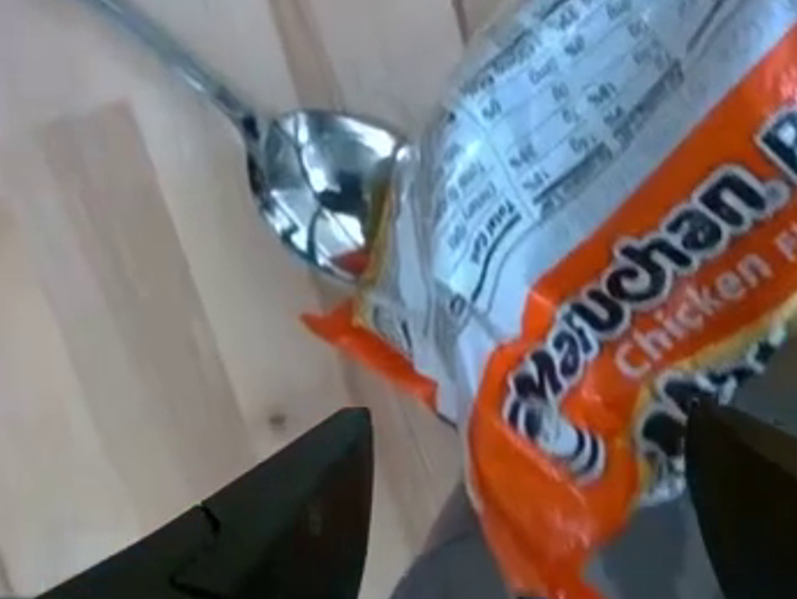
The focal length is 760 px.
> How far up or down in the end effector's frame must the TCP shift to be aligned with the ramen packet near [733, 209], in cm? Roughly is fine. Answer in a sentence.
In the end effector's frame, the vertical correction needed to align with the ramen packet near [733, 209] is 3 centimetres up.
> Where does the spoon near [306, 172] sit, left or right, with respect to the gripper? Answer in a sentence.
Measured against the claw, the spoon near [306, 172] lies left.
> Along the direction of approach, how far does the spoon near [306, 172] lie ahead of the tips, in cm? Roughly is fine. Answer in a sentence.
The approach-axis offset between the TCP and the spoon near [306, 172] is 10 centimetres.
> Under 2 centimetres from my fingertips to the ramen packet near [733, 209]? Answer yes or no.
no
